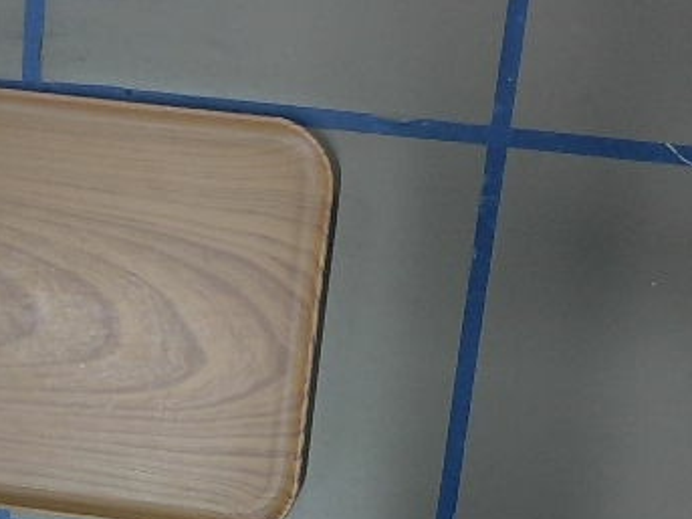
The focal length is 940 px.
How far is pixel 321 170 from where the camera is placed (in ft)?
1.60

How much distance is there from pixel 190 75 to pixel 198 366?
153 millimetres

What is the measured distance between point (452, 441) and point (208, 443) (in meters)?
0.13

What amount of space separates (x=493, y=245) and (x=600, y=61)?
4.14 inches

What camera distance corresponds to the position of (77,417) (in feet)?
1.63

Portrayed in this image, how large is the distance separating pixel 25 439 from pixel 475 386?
24.6 cm

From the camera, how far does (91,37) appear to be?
481 mm

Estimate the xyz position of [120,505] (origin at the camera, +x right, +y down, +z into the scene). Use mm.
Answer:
(-124, 136, 502)

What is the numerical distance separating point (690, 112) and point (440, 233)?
0.14 metres

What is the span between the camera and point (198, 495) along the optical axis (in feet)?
1.65

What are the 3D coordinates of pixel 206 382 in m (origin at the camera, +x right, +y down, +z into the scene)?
(-0.075, 0.066, 0.497)

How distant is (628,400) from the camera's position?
0.51 meters

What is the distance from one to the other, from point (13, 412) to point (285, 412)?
150mm

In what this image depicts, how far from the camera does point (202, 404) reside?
0.50 metres

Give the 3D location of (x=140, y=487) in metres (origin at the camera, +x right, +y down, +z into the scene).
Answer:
(-0.113, 0.125, 0.502)

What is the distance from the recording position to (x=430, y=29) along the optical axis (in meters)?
0.49

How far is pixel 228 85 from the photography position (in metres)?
0.49

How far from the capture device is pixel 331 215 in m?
0.49
